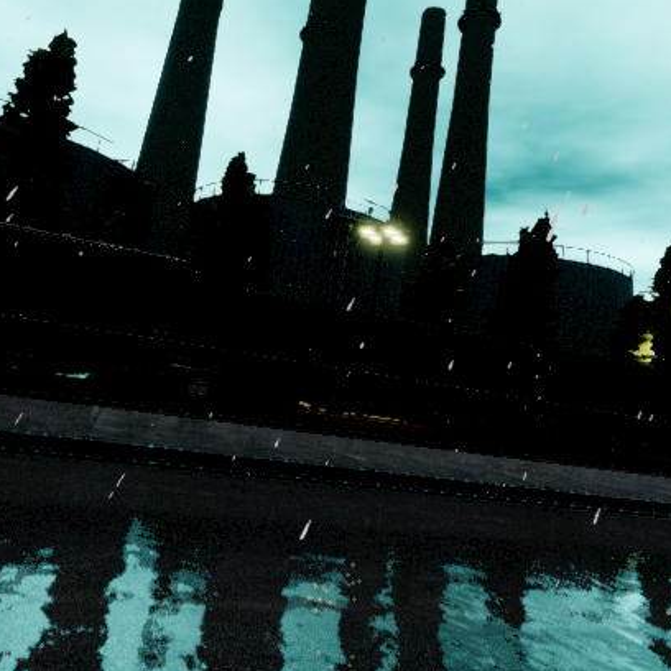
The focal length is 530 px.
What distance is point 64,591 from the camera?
460cm

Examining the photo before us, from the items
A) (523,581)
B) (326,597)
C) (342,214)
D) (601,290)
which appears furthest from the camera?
(601,290)

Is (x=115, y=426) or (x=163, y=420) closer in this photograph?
(x=115, y=426)

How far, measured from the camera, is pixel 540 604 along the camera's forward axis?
21.2 feet

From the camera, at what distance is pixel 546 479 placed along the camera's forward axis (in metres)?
15.4

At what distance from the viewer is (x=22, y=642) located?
12.4 feet

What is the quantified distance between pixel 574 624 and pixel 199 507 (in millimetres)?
4814

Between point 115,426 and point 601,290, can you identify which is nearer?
point 115,426

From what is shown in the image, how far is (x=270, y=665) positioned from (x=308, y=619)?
2.91ft

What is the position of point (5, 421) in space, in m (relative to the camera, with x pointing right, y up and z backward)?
(-6.55, -1.69, -10.16)

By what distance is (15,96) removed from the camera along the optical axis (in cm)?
2359

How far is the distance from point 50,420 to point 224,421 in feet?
21.4

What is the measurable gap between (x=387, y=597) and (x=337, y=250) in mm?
31714

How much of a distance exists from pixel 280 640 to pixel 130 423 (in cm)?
932

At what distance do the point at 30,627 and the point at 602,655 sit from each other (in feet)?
16.5

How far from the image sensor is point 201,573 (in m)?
5.52

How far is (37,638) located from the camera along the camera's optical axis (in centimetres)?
385

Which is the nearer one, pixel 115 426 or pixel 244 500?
pixel 244 500

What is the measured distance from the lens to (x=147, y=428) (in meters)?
12.3

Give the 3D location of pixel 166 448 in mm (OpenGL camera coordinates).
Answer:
(-3302, -2148, -10235)

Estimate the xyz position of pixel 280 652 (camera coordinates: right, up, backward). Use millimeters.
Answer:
(-454, -2440, -4349)

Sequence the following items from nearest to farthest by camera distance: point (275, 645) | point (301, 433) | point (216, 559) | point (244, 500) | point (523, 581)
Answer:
1. point (275, 645)
2. point (216, 559)
3. point (523, 581)
4. point (244, 500)
5. point (301, 433)

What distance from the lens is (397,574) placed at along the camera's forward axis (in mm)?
6552
